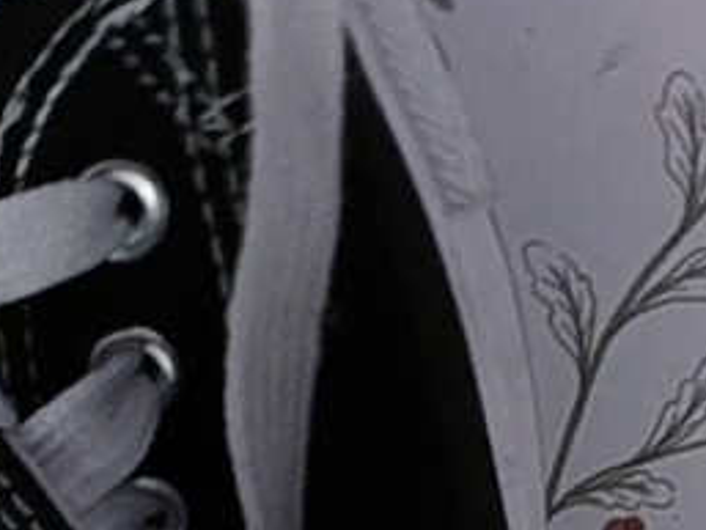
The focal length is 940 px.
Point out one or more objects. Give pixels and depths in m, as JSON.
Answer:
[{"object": "sneaker", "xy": [402, 517], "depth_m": 0.076}]

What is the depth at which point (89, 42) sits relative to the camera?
0.243 ft

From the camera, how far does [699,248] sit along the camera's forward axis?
103 mm

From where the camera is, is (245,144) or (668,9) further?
(668,9)

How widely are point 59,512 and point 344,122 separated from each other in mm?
39

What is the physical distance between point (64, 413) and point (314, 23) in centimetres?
3.7

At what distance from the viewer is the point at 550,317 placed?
0.11 m

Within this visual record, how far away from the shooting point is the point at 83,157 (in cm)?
7.5

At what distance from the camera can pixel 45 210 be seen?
0.07 metres

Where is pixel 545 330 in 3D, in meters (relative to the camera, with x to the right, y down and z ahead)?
(0.022, 0.008, 0.106)

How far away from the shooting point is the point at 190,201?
0.244 ft

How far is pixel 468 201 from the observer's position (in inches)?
4.11

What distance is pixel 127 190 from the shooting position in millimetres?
75

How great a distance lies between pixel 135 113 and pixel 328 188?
17 mm

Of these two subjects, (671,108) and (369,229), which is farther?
(671,108)

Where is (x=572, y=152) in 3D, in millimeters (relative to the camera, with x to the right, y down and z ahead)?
(25, -13, 105)

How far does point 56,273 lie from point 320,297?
0.02 metres
